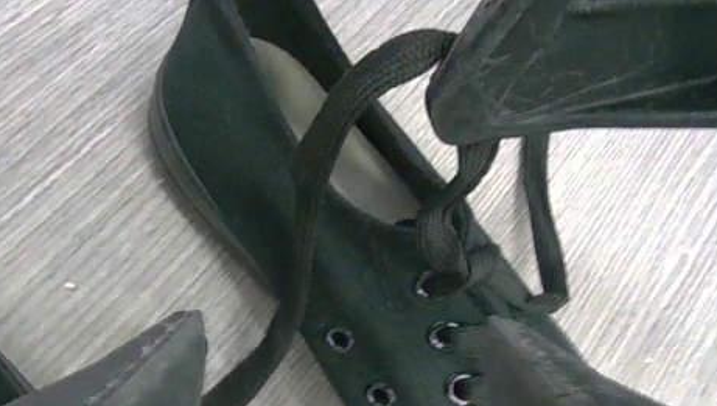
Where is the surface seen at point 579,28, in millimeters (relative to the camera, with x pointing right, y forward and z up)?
(37, 115, 29)

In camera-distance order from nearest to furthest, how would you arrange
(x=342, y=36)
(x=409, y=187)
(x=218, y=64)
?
(x=218, y=64) → (x=409, y=187) → (x=342, y=36)

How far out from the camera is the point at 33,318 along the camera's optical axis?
0.651 feet

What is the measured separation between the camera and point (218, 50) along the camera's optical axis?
0.176 metres

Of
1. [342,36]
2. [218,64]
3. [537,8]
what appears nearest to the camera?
[537,8]

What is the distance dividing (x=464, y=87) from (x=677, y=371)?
21.1cm

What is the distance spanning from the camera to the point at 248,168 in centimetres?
18.2

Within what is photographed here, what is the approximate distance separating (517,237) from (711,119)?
15.5 cm

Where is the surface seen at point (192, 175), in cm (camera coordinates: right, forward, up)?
(-4.9, 19.7, 0.8)

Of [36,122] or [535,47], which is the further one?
[36,122]

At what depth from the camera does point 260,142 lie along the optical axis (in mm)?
178

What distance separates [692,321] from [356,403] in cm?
17.5

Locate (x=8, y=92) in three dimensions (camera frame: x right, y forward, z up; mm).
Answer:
(-112, 215, 35)

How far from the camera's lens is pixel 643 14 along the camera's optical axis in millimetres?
112

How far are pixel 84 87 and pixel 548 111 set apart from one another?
6.34 inches

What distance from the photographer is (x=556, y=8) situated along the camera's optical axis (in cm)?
11.3

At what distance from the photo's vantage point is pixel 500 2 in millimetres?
115

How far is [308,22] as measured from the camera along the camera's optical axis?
0.189 m

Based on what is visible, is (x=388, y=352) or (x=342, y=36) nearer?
(x=388, y=352)

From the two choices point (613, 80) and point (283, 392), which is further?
point (283, 392)

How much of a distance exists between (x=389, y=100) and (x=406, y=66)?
0.138 metres

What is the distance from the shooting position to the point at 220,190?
19.2 cm

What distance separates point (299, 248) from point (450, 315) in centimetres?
4.6
